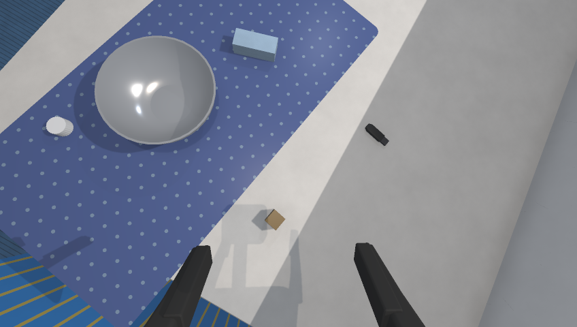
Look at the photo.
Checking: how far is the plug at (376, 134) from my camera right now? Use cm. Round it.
The camera is 43 centimetres from the plug at (376, 134).
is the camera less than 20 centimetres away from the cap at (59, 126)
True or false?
false
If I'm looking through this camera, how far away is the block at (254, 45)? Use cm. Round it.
Approximately 41 centimetres.
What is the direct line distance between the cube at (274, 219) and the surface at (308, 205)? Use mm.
67 millimetres or so.
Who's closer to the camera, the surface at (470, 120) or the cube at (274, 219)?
It looks like the cube at (274, 219) is nearer.
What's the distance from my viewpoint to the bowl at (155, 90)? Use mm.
The bowl at (155, 90) sits about 403 millimetres away.
